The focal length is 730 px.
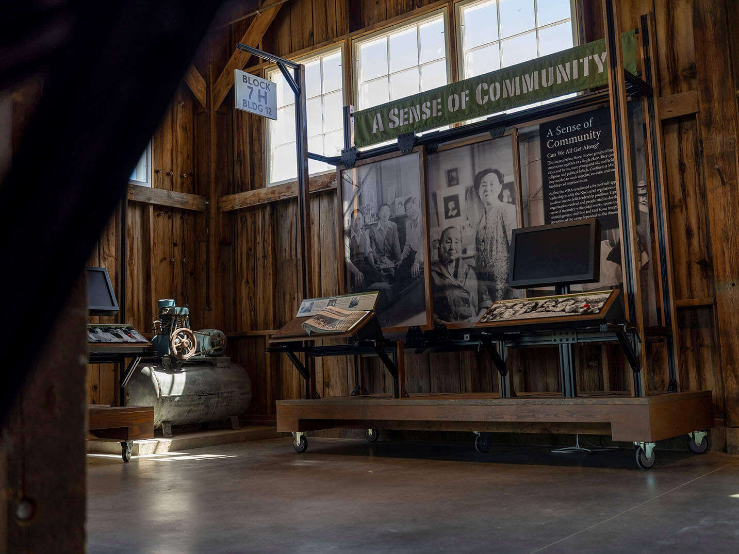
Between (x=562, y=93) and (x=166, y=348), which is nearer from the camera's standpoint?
(x=562, y=93)

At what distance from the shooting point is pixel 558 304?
488 centimetres

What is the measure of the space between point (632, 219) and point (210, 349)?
180 inches

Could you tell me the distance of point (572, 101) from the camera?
5.77 metres

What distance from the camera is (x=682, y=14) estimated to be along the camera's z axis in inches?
224

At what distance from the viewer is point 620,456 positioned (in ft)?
16.8

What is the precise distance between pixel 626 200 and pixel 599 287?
90cm

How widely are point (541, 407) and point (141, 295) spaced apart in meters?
4.93

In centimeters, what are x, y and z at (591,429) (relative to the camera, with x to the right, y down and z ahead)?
(145, 100, 481)

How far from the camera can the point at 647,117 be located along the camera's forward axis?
5515 millimetres

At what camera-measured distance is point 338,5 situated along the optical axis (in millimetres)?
7912

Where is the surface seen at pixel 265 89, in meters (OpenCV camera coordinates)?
(-0.98, -1.75, 6.81)

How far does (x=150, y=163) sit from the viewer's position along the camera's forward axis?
8.16m

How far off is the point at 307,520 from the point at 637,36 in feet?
14.8

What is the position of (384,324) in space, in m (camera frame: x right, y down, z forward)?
(0.14, 0.44, 6.70)

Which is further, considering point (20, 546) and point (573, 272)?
point (573, 272)

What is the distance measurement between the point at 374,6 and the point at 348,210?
2.26 metres

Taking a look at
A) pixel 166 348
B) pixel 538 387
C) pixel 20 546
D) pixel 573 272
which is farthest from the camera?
pixel 166 348

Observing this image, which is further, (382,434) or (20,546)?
(382,434)

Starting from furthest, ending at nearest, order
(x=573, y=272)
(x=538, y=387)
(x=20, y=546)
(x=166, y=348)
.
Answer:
(x=166, y=348) → (x=538, y=387) → (x=573, y=272) → (x=20, y=546)

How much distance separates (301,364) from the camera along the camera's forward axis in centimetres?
676

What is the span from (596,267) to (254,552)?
10.6 feet

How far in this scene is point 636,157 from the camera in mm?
5540
